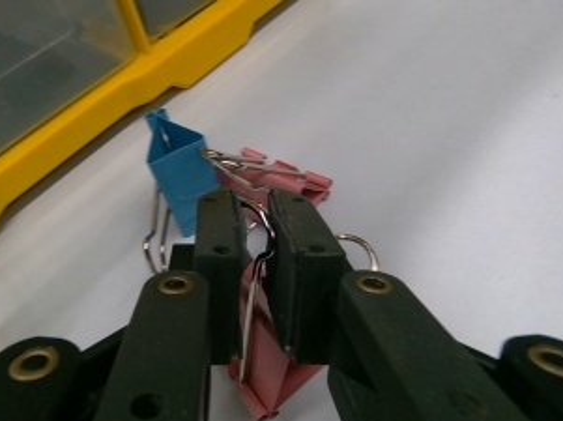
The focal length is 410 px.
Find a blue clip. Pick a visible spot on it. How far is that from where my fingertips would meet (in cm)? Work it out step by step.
Where the fingertips would meet: pixel (260, 231), depth: about 11.2 cm
Blue clip: pixel (184, 173), depth: about 12.3 cm
Forward = object depth - fingertip depth = 12.3 - 11.2 = 1.1 cm
Right of the fingertips: about -2.2 cm
Down from the fingertips: about -1.8 cm
Distance = sqrt(forward^2 + right^2 + down^2) = sqrt(1.1^2 + (-2.2)^2 + (-1.8)^2) = 3.0 cm
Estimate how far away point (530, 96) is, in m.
0.167
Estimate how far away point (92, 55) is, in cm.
18.7
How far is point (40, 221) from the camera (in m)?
0.183
